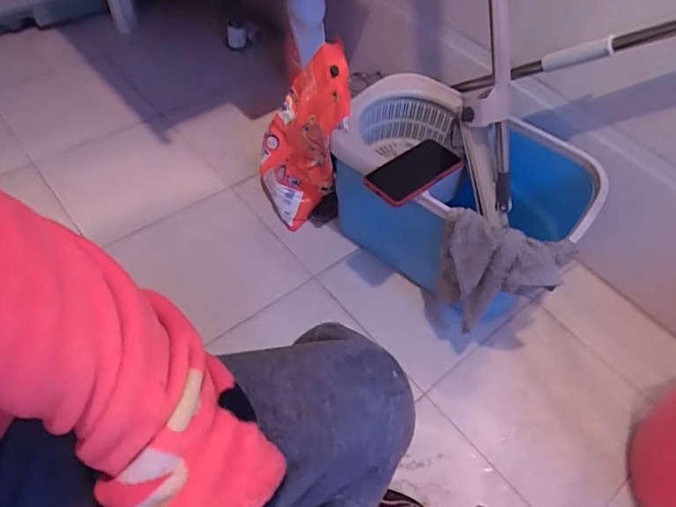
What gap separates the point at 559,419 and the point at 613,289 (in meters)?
0.334

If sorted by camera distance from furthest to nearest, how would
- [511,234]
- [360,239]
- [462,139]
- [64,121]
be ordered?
1. [64,121]
2. [360,239]
3. [462,139]
4. [511,234]

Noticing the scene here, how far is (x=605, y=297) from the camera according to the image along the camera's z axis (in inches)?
41.88

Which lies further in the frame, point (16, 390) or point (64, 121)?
point (64, 121)

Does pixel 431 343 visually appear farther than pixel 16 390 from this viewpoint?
Yes

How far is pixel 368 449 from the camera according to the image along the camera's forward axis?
34.4 cm

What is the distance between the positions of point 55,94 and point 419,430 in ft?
4.119

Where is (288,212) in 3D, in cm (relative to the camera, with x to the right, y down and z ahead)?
(-10.4, -8.7, 109.2)

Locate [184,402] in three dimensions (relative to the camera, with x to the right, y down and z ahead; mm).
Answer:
(-89, 87, 305)

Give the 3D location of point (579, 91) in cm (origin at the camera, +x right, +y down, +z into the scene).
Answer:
(41.8, -27.9, 87.5)

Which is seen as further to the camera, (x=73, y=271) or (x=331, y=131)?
(x=331, y=131)

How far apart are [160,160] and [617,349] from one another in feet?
3.655

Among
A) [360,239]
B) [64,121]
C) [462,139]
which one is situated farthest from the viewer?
[64,121]

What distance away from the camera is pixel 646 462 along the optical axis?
0.782 metres

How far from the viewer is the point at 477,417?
86.7 centimetres

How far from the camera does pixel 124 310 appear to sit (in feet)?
0.930

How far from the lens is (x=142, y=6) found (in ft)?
4.859

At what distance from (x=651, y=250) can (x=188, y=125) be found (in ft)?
3.476

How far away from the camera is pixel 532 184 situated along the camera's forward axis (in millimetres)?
932

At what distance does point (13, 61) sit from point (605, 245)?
1554mm

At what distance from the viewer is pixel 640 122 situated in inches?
33.13

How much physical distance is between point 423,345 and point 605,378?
33.5 cm

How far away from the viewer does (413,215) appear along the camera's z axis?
908 mm
